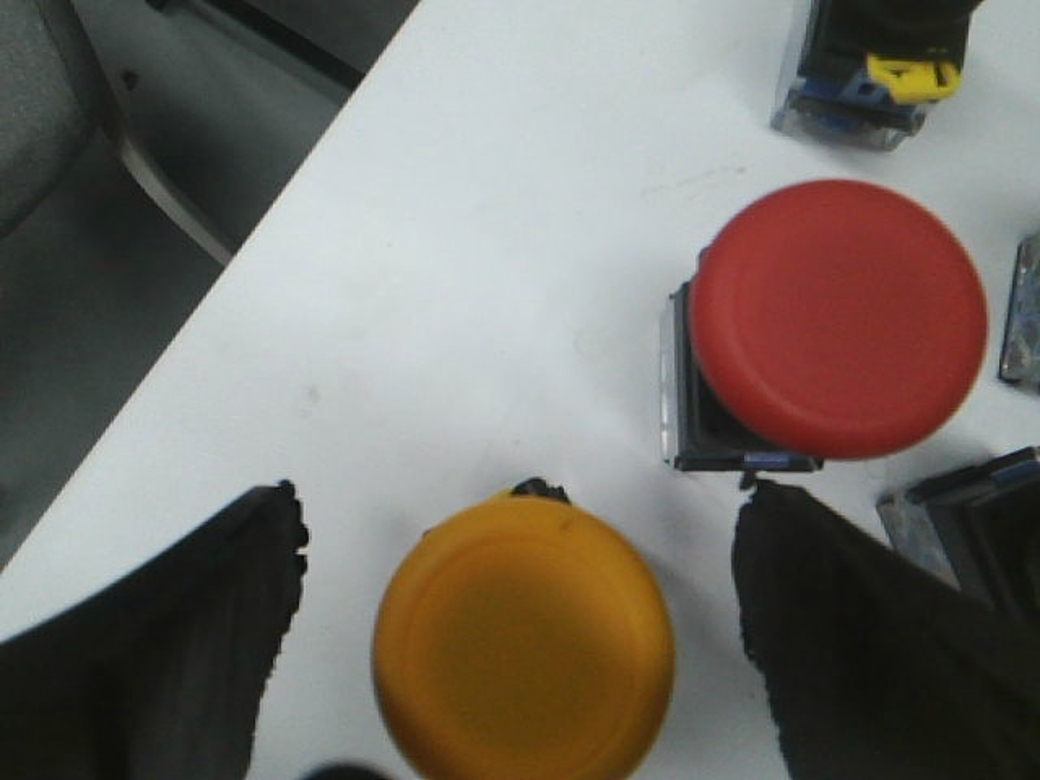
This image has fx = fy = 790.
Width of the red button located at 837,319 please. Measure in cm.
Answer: I'd estimate 3.8 cm.
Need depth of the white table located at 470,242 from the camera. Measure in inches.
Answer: Approximately 7.4 in.
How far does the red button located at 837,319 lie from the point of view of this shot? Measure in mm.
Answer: Approximately 105 mm.
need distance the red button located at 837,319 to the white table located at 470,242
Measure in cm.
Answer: It comes to 10.2 cm.
